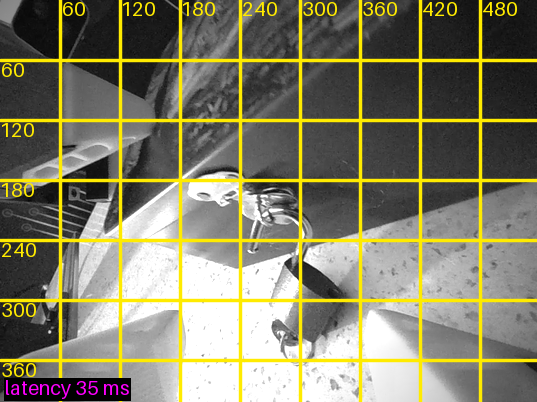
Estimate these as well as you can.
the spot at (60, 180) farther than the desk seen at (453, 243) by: 0.092 m.
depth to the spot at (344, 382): 0.116 m.
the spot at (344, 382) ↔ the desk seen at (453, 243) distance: 0.061 m.
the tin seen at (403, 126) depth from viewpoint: 0.077 m.
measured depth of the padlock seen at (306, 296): 0.118 m.
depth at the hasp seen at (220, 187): 0.103 m.
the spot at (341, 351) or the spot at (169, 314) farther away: The spot at (341, 351).
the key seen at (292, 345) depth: 0.139 m.
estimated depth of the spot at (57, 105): 0.130 m.
